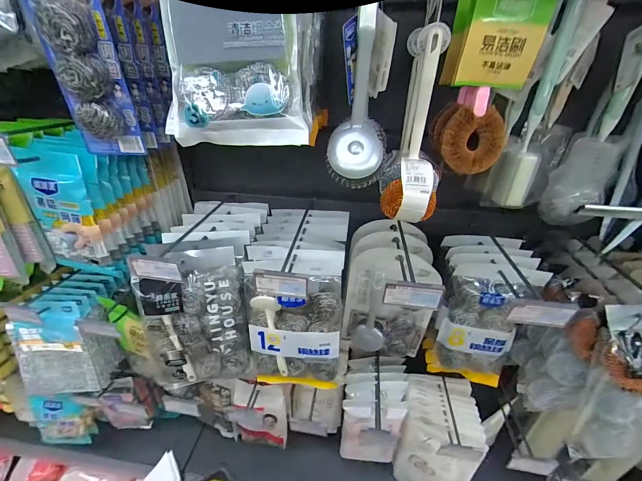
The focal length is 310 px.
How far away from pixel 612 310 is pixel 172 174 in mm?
846

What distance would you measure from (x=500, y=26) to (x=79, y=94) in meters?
0.529

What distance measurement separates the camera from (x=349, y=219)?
72.2 cm

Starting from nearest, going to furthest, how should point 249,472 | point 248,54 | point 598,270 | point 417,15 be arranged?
1. point 248,54
2. point 417,15
3. point 598,270
4. point 249,472

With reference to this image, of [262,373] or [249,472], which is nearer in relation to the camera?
[262,373]

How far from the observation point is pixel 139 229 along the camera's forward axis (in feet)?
2.039

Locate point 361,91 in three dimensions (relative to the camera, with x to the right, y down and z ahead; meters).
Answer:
(0.049, -0.178, 0.369)

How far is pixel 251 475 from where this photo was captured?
0.959 metres

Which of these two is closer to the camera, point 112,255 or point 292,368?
point 112,255

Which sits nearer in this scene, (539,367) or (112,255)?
(112,255)

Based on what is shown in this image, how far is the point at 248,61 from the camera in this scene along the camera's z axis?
30.6 cm

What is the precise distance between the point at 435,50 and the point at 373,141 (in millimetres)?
133

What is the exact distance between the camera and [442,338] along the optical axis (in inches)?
25.06

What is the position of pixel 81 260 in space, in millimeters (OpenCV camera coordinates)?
(-430, 35, 552)

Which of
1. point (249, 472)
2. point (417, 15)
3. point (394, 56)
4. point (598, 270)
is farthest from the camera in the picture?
point (249, 472)

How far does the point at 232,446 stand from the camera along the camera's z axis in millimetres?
950

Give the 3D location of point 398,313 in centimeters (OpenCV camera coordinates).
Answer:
(16.4, 15.3, 64.9)

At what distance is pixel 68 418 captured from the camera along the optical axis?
2.584ft

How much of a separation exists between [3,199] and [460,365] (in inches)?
35.81

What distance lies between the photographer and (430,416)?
72.6 cm

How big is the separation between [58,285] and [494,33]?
88.0cm

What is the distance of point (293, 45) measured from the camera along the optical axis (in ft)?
1.020

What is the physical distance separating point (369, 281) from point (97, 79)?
1.763ft
